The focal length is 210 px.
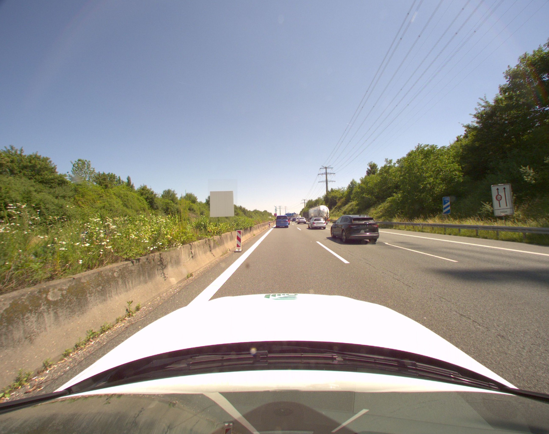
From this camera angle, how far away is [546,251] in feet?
26.1

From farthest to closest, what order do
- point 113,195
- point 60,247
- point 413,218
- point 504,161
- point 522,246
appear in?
1. point 113,195
2. point 413,218
3. point 504,161
4. point 522,246
5. point 60,247

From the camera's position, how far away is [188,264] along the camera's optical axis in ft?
18.7

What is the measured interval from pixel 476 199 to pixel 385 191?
74.0 feet

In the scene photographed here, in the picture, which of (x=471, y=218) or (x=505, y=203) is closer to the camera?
(x=505, y=203)

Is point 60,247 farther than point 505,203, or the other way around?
point 505,203

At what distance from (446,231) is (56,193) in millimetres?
41227

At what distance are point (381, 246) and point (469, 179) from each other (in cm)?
1998

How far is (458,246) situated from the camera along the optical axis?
9764 mm

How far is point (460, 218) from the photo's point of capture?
18.6 metres

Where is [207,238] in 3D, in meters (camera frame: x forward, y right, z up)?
(7.54, -2.59, -0.82)

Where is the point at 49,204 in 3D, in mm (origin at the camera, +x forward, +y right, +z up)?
(22100, -24619, 1177)

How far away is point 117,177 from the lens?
46.5 m

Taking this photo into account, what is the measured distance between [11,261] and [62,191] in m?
34.7

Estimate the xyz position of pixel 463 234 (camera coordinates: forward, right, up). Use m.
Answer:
(14.40, 12.97, -1.32)

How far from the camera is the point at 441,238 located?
13.1 metres

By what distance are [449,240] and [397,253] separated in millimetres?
6488

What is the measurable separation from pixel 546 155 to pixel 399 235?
41.1 ft

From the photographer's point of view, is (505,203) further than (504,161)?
No

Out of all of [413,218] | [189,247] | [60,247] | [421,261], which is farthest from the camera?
[413,218]

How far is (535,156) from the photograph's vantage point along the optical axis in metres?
16.1

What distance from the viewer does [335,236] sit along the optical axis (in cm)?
1429

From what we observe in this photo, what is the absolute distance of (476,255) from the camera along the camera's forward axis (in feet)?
24.4
